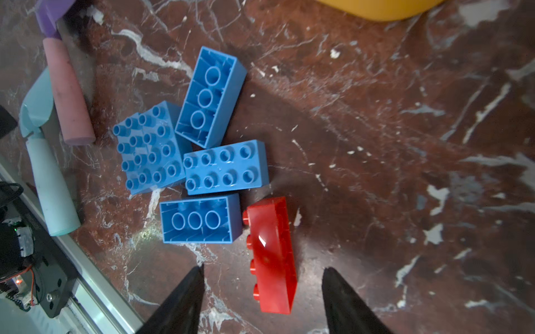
If objects were handed over in order from the top of the image to the bottom, which of the teal shovel at (x=49, y=185) or the red lego at (x=272, y=254) would be handed over first? The teal shovel.
Starting your eye at the teal shovel at (x=49, y=185) in the image and moving it to the red lego at (x=272, y=254), does your gaze move left or right? Right.
Between saying the teal shovel at (x=49, y=185) is on the photo's right and saying it is on the photo's left, which is the mistake, the first or the second? The first.
Would the lens need a longer focus distance for the teal shovel at (x=49, y=185) than for the red lego at (x=272, y=254)? Yes.
To get the red lego at (x=272, y=254) sharp after focusing on the teal shovel at (x=49, y=185), would the focus have to move closer in? Yes.
